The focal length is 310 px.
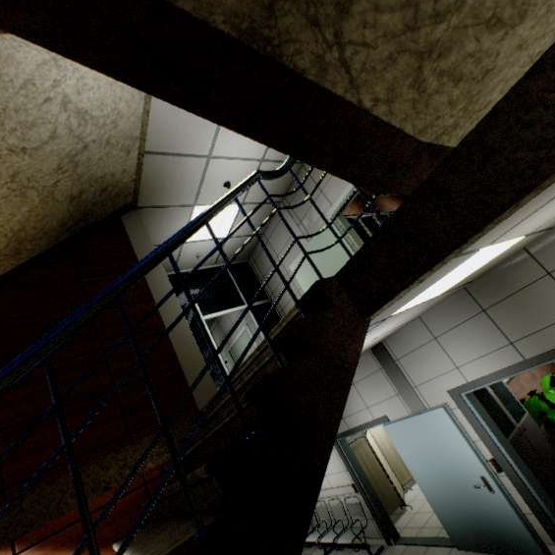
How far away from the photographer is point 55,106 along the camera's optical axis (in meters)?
2.78

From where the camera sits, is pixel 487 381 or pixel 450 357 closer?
pixel 487 381

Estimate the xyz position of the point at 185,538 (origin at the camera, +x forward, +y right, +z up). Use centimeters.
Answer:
(103, -31, -89)

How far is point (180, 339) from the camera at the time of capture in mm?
3994

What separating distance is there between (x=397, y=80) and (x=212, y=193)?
4.97m

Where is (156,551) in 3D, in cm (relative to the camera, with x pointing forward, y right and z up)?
(109, -44, -99)

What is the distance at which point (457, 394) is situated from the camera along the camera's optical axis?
4482 millimetres

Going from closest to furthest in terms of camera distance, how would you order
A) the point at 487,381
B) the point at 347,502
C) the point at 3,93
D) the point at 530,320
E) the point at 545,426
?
the point at 3,93 → the point at 530,320 → the point at 487,381 → the point at 545,426 → the point at 347,502

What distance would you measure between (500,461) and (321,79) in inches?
210

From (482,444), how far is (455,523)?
1.50 m

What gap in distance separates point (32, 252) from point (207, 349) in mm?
2993

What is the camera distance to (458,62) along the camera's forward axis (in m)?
0.89

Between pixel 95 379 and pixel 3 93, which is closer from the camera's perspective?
pixel 3 93

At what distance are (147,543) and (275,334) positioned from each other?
1235 mm

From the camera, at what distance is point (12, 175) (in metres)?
2.80

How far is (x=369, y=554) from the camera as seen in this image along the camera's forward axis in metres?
5.81

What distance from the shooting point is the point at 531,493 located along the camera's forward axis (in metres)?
3.95

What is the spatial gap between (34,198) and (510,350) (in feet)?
18.5

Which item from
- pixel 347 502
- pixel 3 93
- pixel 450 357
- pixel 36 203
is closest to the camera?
pixel 3 93

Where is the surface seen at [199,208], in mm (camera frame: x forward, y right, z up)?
(5741, -1408, 1227)

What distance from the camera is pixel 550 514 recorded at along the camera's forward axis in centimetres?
382

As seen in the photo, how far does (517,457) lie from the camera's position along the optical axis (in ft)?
13.6

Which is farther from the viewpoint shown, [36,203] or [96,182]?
[96,182]
